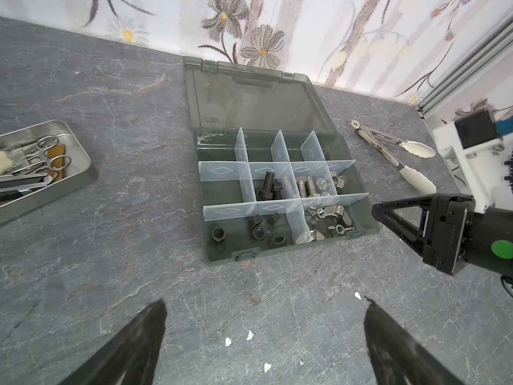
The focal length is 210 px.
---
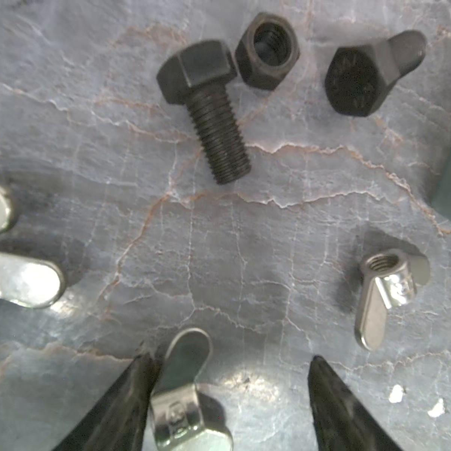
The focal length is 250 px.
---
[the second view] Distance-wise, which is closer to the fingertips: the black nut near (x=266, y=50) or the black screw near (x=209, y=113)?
the black screw
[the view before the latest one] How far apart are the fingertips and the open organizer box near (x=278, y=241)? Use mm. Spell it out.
two hundred forty-three millimetres
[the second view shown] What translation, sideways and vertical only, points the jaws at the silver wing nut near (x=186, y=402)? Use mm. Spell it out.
left fourteen millimetres, down seven millimetres
